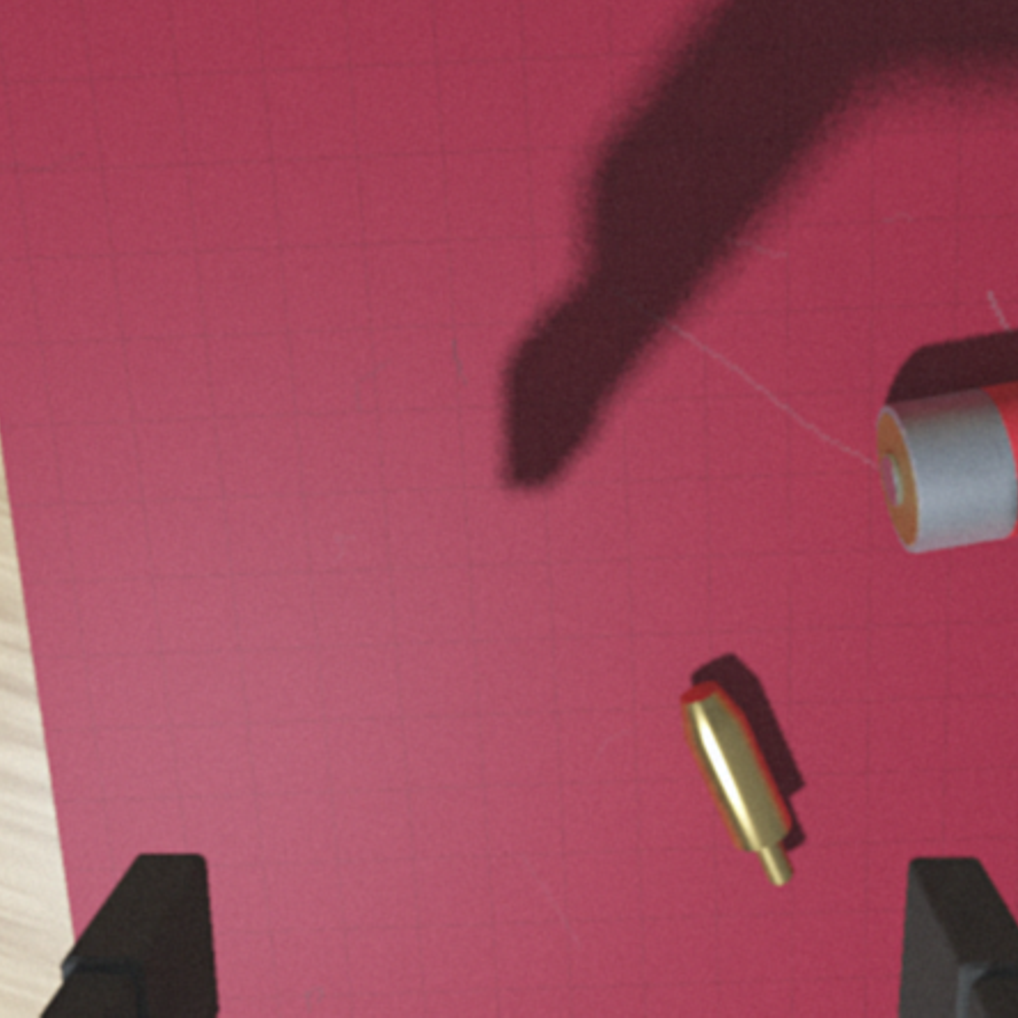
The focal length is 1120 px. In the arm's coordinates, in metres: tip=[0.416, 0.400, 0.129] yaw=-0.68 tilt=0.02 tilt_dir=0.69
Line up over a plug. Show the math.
Plug: at (737, 776)
Going straight down, the gripper lands at: (569, 667)
Offset right in the picture ≈ 0.031 m
Offset up in the picture ≈ -0.016 m
Picture right, in the arm's axes = (cos(yaw), sin(yaw)) = (cos(-0.68), sin(-0.68)) = (0.778, -0.629)
Picture up, in the arm's axes = (-sin(yaw), cos(yaw)) = (0.629, 0.778)
Move = offset right × picture right + offset up × picture up = 0.031 × (0.778, -0.629) + (-0.016) × (0.629, 0.778) = (0.014, -0.032) m
New position = tip + move = (0.416, 0.400) + (0.014, -0.032) = (0.430, 0.368) m
Distance to move = √(0.014² + (-0.032)²) = 0.035 m
Lined up before the move (within 0.02 m)? 0.035 ≥ 0.02, so no
